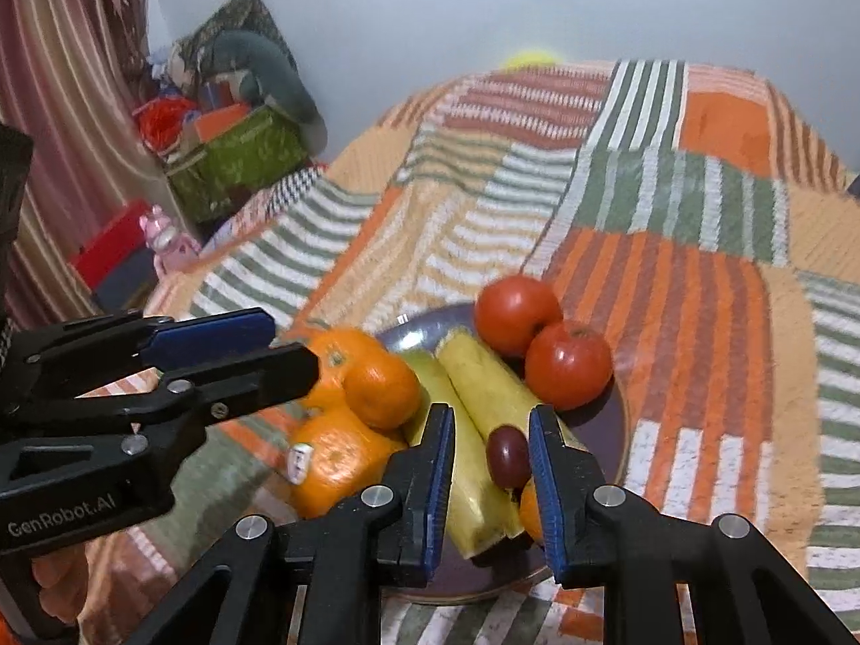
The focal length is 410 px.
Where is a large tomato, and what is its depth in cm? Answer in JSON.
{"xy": [567, 359], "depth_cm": 19.7}
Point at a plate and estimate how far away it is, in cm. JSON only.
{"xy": [601, 425], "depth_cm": 20.0}
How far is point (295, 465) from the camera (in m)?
0.17
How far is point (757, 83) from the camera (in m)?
0.43
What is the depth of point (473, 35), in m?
1.06
